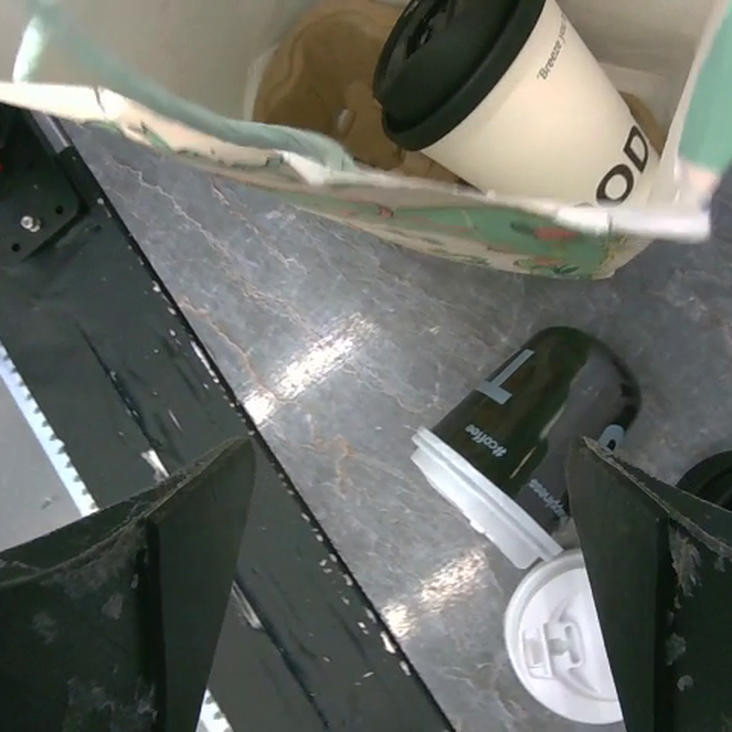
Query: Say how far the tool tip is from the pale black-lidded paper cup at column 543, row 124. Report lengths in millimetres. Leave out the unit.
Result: 154
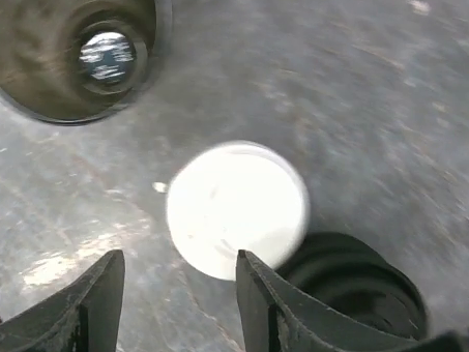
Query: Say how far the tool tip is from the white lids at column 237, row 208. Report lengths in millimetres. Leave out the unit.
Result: 112
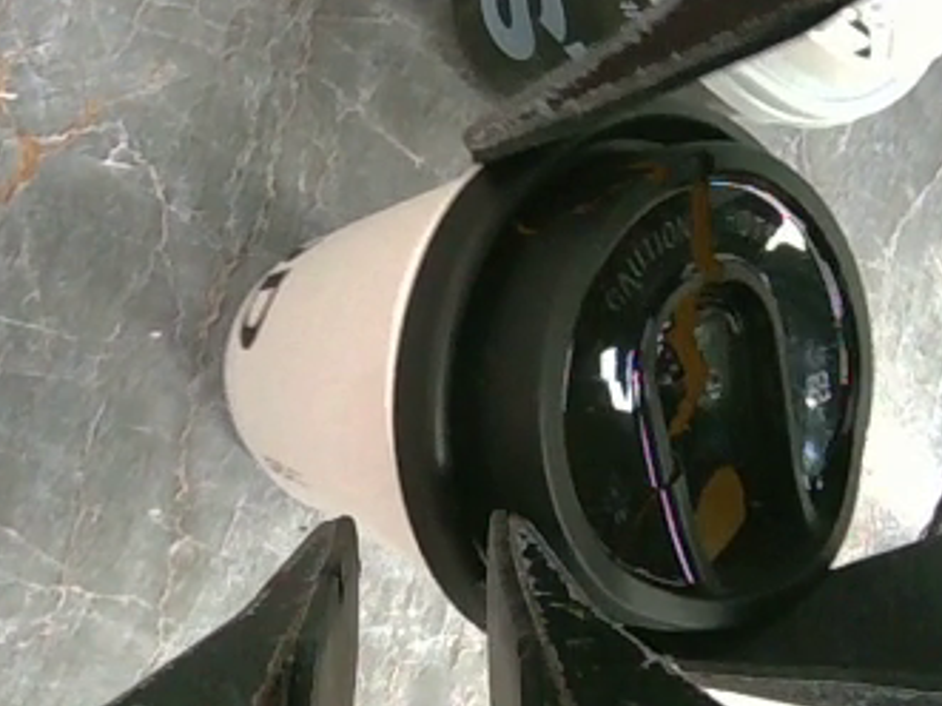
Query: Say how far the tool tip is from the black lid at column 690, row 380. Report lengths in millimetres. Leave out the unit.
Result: 46
